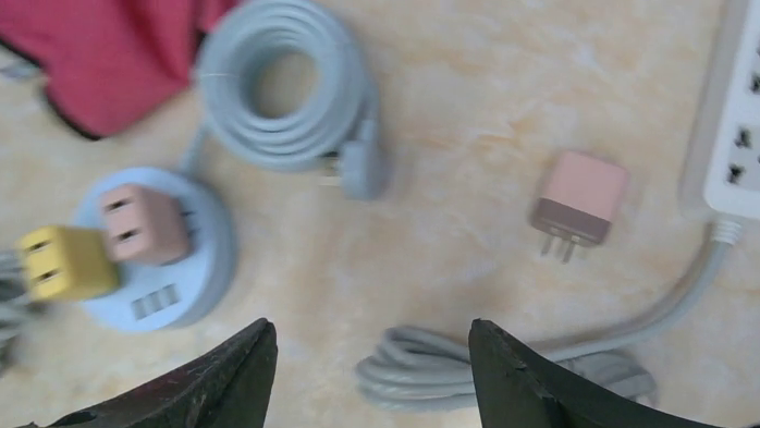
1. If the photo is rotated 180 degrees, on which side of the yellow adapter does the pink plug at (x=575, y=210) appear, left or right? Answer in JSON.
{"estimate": "left"}
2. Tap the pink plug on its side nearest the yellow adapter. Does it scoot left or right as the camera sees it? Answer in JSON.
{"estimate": "right"}
